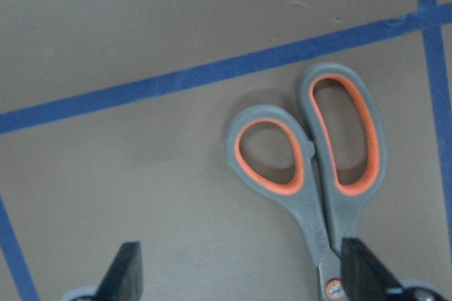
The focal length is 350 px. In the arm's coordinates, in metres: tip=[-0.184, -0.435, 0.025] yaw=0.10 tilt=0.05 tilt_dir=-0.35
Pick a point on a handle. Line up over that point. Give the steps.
Handle: pixel (345, 200)
Spot straight below the gripper: (233, 224)
Error right in the image ~ 0.057 m
Error up in the image ~ 0.015 m
Image right, in the arm's axes = (cos(yaw), sin(yaw)) = (cos(0.10), sin(0.10)) = (0.995, 0.100)
Image up, in the arm's axes = (-sin(yaw), cos(yaw)) = (-0.100, 0.995)
Move = error right * image right + error up * image up = 0.057 * (0.995, 0.100) + 0.015 * (-0.100, 0.995) = (0.055, 0.021) m
Target = tip + move = (-0.184, -0.435) + (0.055, 0.021) = (-0.129, -0.414) m
Distance to move = sqrt(0.055**2 + 0.021**2) = 0.059 m
Lined up to begin with (within 0.02 m)? 0.059 >= 0.02, so no
